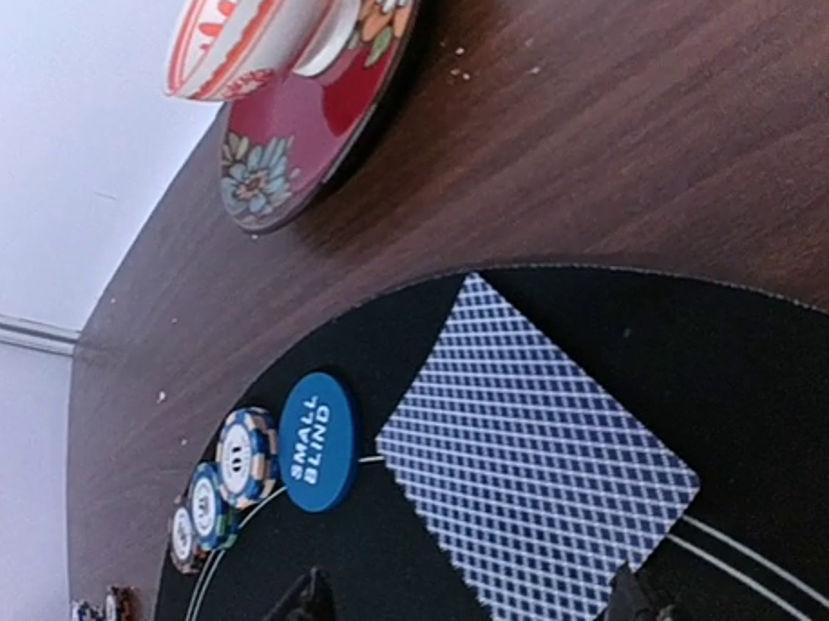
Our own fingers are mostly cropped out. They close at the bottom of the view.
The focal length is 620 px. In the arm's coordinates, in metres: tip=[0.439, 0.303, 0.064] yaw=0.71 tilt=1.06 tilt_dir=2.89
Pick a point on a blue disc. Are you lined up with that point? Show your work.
Blue disc: pixel (321, 420)
Where the gripper would land if lowered vertically: (608, 577)
Gap right in the picture ≈ -0.105 m
Gap up in the picture ≈ 0.047 m
Picture right, in the arm's axes = (cos(yaw), sin(yaw)) = (cos(0.71), sin(0.71)) = (0.758, 0.652)
Picture up, in the arm's axes = (-sin(yaw), cos(yaw)) = (-0.652, 0.758)
Move = gap right × picture right + gap up × picture up = -0.105 × (0.758, 0.652) + 0.047 × (-0.652, 0.758) = (-0.110, -0.033) m
Goal = tip + move = (0.439, 0.303) + (-0.110, -0.033) = (0.329, 0.270) m
Distance to move = √((-0.110)² + (-0.033)²) = 0.115 m
Lined up (within 0.02 m)? 0.115 ≥ 0.02, so no
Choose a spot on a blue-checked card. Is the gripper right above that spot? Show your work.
Blue-checked card: pixel (542, 489)
Where the gripper would land if lowered vertically: (608, 577)
Gap right in the picture ≈ -0.017 m
Gap up in the picture ≈ 0.021 m
Picture right, in the arm's axes = (cos(yaw), sin(yaw)) = (cos(0.71), sin(0.71)) = (0.758, 0.652)
Picture up, in the arm's axes = (-sin(yaw), cos(yaw)) = (-0.652, 0.758)
Move = gap right × picture right + gap up × picture up = -0.017 × (0.758, 0.652) + 0.021 × (-0.652, 0.758) = (-0.027, 0.005) m
Goal = tip + move = (0.439, 0.303) + (-0.027, 0.005) = (0.412, 0.308) m
Distance to move = √((-0.027)² + 0.005²) = 0.027 m
Lined up (within 0.02 m)? 0.027 ≥ 0.02, so no
